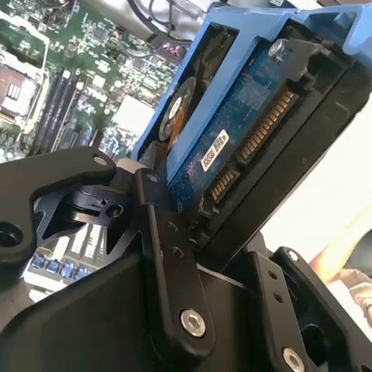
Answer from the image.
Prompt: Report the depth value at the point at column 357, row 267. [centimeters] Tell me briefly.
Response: 101.0 centimeters or so.

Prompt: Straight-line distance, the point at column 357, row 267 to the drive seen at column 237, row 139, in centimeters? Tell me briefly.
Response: They're about 109.2 centimeters apart.

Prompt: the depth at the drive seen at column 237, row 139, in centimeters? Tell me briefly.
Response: I'd estimate 10.2 centimeters.

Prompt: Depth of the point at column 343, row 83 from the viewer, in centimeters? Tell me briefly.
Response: About 8.2 centimeters from the camera.

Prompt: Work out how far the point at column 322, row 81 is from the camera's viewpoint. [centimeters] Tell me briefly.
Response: Looks like 8.5 centimeters.

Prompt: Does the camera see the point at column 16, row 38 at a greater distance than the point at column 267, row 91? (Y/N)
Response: Y.

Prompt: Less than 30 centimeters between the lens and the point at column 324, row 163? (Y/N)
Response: N.

